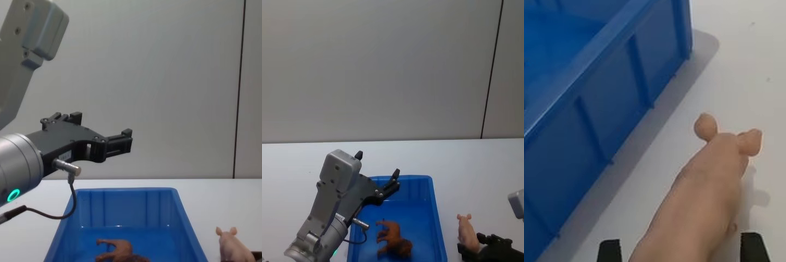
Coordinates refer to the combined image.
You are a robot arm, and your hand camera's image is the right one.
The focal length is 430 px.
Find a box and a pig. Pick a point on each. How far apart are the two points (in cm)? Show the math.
Box: pixel (638, 66), depth ~ 22.9 cm
Pig: pixel (692, 206), depth ~ 16.2 cm
Offset in the image plane ~ 7.0 cm
Depth offset = 22.9 - 16.2 = 6.7 cm
Straight-line distance = sqrt(offset in the image plane**2 + depth offset**2) = sqrt(7.0**2 + 6.7**2) = 9.7 cm
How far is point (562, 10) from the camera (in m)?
0.328
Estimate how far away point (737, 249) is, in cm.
19.8
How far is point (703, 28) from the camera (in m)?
0.304
